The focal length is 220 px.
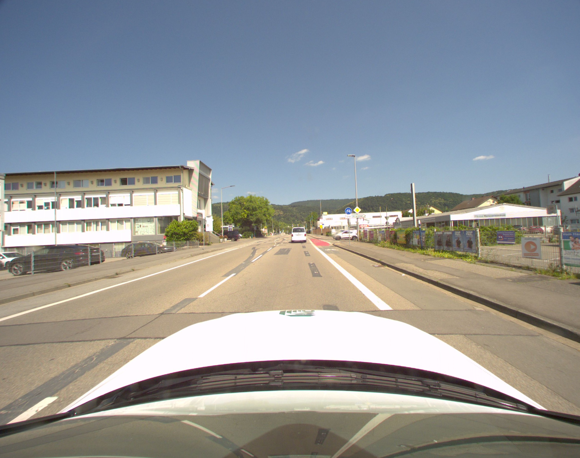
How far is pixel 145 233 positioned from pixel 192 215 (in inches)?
261

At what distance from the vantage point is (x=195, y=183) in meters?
33.3

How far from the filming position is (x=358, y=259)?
36.8ft

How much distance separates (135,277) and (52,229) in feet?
116

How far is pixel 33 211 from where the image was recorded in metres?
30.6

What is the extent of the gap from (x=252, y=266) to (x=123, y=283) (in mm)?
4707

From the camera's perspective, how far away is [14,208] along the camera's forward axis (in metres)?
30.9

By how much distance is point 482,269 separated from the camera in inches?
261

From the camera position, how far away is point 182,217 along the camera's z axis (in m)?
30.6

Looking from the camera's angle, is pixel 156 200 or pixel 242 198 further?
pixel 242 198

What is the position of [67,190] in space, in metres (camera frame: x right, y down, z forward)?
(-33.82, -5.47, 32.35)

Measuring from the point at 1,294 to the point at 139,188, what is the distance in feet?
99.6

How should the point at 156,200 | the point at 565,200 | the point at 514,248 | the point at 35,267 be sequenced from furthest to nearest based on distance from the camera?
the point at 565,200, the point at 156,200, the point at 35,267, the point at 514,248

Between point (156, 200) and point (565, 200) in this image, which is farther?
point (565, 200)

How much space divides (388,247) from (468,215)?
38844 mm

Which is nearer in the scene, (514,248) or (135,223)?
(514,248)

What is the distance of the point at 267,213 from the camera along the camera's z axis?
5626 cm

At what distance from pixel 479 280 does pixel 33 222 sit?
48.3 metres

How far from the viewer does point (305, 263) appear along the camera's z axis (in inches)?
405

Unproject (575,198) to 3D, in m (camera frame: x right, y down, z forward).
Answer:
(70.28, -7.19, 54.18)

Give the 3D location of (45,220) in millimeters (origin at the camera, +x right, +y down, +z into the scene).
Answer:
(-34911, -998, 30512)

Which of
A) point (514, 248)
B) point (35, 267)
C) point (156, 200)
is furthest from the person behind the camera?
point (156, 200)

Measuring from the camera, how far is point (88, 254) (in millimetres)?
13180
